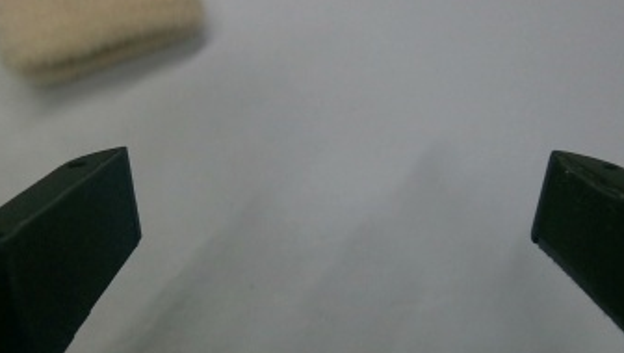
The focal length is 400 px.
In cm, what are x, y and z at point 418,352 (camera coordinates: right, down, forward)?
(3.0, 5.0, 11.4)

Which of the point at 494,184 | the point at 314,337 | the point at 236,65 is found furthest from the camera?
the point at 236,65

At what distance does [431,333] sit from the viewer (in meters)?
0.116

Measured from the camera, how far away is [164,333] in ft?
0.379

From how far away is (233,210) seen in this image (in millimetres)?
132

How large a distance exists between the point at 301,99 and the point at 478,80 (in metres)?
0.070

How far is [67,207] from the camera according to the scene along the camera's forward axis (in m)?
0.063

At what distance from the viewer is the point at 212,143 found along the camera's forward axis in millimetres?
143

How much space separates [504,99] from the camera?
6.07 inches

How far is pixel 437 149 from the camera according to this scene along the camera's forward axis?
5.66 inches

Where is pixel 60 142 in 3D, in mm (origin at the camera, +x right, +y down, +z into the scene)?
(-90, -12, 143)

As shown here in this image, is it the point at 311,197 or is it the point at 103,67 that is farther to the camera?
the point at 103,67

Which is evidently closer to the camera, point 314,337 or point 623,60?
point 314,337

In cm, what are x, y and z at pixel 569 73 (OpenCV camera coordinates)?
(10.3, -4.1, 16.0)

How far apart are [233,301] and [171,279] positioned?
0.80 inches

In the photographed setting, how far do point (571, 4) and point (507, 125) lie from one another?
76mm

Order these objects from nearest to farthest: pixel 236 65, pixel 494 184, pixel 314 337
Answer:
pixel 314 337, pixel 494 184, pixel 236 65

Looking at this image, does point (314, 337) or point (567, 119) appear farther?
point (567, 119)

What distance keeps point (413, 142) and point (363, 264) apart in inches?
1.92

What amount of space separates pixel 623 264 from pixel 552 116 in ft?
0.342

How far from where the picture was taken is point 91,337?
0.115 m

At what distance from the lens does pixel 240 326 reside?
0.383 ft

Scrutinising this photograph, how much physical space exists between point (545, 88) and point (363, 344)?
0.120 meters
